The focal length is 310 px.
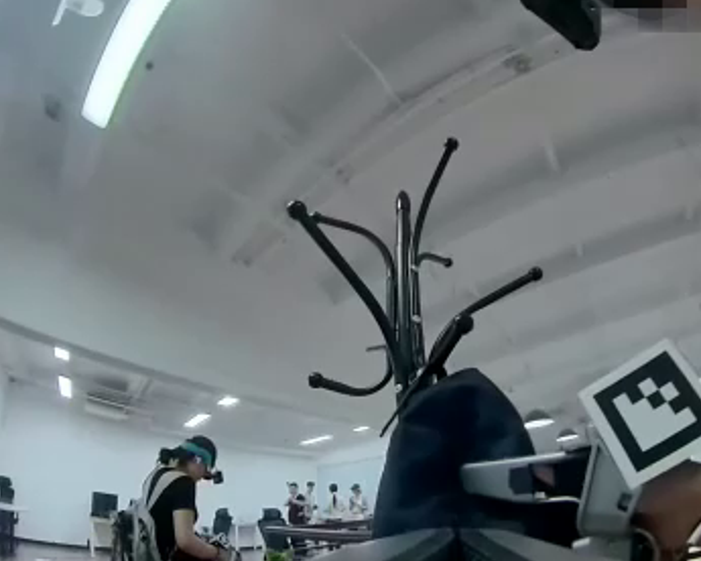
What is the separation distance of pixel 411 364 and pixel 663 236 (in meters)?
4.023

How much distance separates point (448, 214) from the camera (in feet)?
9.432

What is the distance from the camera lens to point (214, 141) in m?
2.369

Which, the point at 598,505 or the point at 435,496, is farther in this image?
the point at 435,496

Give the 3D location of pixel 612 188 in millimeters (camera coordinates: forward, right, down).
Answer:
(2281, 2324, -1059)

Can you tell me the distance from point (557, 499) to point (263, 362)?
3.269m

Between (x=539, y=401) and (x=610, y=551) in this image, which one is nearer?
(x=610, y=551)

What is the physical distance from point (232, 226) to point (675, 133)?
3952mm

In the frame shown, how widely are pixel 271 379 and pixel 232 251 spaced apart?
1.315 m

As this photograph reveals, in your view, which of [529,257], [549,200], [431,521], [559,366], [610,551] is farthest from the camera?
[559,366]

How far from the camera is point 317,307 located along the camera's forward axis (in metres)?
3.872

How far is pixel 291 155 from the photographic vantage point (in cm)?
243.5

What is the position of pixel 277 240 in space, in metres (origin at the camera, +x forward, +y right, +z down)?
(3.039, -0.675, -0.373)

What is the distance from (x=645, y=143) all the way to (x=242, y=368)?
13.777 feet

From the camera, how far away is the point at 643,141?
1896 millimetres

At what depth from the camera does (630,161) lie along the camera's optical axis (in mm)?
2021

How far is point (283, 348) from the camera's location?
3376 millimetres

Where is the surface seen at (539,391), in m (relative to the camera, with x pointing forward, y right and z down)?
(4.631, 3.426, 1.926)

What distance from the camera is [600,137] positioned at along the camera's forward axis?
2.009m

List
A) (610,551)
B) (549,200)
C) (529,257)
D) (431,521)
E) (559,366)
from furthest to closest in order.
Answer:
(559,366)
(529,257)
(549,200)
(431,521)
(610,551)

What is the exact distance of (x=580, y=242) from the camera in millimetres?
2820

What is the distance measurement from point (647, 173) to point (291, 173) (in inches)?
121.68

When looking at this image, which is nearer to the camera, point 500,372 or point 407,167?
point 407,167
